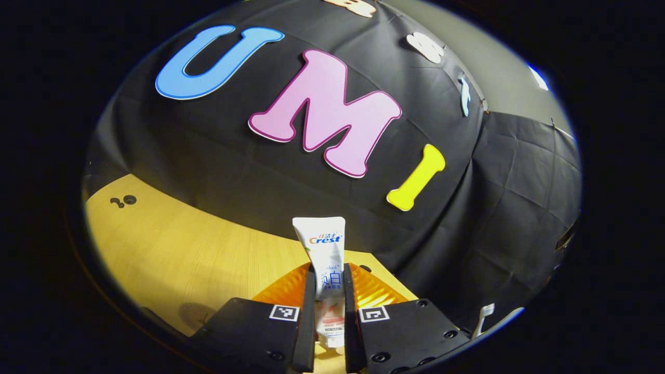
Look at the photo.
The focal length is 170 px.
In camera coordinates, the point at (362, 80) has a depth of 0.361 meters.
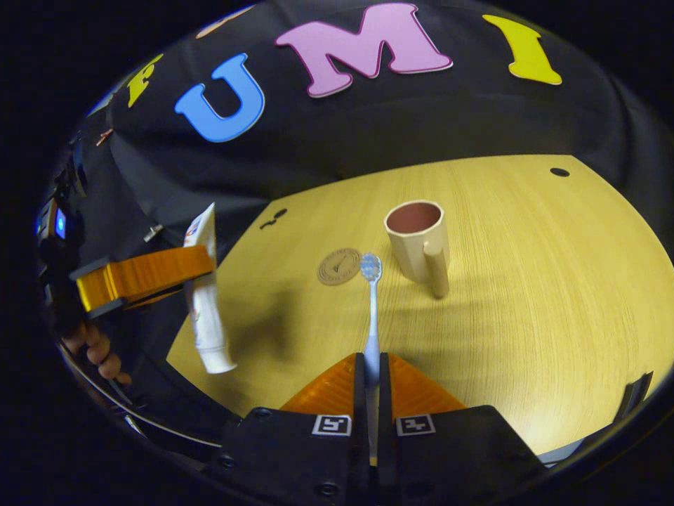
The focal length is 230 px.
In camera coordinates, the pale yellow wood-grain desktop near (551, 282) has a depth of 0.185 meters.
